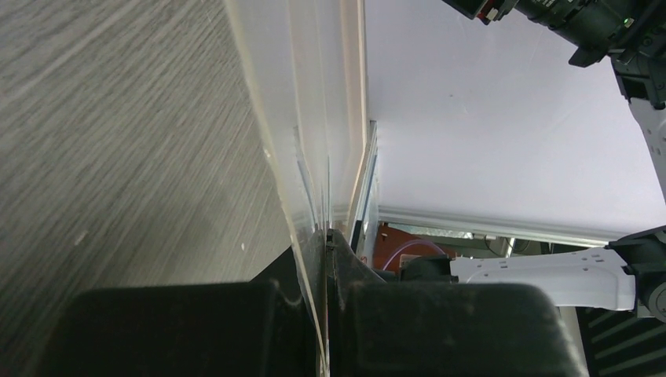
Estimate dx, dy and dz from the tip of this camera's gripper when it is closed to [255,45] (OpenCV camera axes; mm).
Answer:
(-33, -86, 9)

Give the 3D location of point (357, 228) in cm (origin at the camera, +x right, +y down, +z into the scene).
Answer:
(3.8, 6.0, 52.5)

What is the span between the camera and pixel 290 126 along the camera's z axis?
0.201 m

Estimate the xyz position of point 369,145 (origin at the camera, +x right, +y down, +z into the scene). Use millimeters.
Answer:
(65, -78, 605)

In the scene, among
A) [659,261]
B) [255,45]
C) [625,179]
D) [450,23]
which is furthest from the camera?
[625,179]

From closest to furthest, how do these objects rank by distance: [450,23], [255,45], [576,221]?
[255,45]
[450,23]
[576,221]

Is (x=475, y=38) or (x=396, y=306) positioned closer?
(x=396, y=306)

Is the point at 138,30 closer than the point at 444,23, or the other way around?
the point at 138,30

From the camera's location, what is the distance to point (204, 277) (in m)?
0.142

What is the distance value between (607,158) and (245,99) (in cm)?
69.1

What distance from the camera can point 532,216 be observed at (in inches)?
29.90

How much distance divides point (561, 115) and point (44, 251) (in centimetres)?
66.5

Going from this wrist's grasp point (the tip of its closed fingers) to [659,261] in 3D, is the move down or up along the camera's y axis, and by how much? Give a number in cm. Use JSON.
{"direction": "down", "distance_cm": 6.1}

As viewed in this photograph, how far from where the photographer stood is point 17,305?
2.86 inches

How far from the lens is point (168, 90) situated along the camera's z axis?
0.362ft

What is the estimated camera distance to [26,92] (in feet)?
0.230

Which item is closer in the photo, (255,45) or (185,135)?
(185,135)

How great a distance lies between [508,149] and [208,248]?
2.058ft

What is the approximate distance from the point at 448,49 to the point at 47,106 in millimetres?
530

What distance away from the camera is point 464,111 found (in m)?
0.588

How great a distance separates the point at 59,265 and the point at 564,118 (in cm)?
66.7

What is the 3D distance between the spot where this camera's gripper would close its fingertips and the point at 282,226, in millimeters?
81

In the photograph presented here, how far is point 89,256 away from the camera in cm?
8.8

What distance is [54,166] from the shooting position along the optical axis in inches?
3.04

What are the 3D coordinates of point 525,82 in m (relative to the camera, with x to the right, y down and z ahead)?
(0.298, -0.167, 0.521)

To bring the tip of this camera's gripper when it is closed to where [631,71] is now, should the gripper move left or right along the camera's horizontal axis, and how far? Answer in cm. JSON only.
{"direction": "right", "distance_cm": 28.9}

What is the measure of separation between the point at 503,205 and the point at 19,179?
816 millimetres
